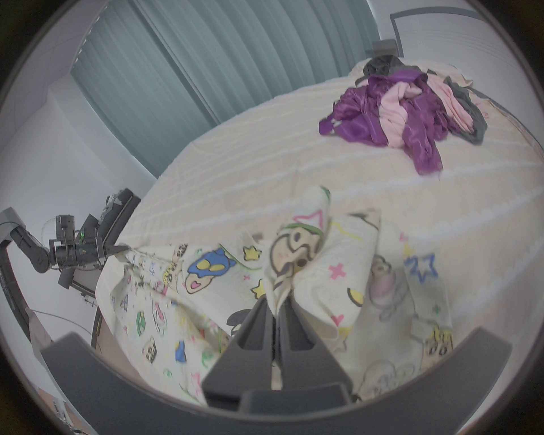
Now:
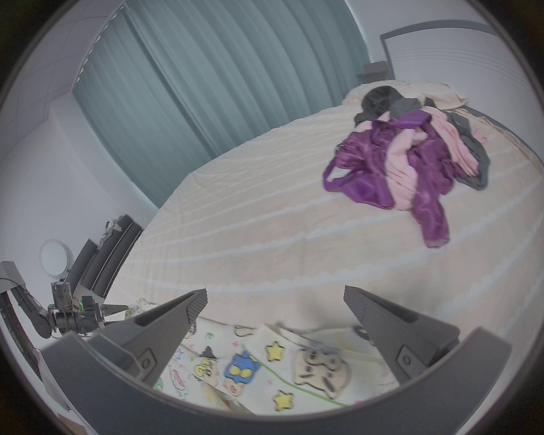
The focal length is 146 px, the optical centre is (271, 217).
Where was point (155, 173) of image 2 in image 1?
[156, 145]
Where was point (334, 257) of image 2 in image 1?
[325, 182]
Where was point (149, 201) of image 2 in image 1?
[150, 174]
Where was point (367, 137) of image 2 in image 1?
[364, 91]
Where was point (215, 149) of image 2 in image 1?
[216, 118]
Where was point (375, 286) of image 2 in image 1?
[368, 204]
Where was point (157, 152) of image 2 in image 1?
[157, 124]
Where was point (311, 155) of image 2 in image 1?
[310, 113]
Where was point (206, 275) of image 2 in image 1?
[199, 213]
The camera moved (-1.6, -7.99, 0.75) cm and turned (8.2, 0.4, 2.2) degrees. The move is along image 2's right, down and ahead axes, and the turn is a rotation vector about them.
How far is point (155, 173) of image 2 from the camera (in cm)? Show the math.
Match in image 1: (156, 145)
Lens distortion: too large to triangulate
Depth ≈ 162.1 cm
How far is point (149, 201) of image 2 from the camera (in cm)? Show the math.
Match in image 1: (150, 174)
Lens distortion: too large to triangulate
Depth ≈ 191.1 cm
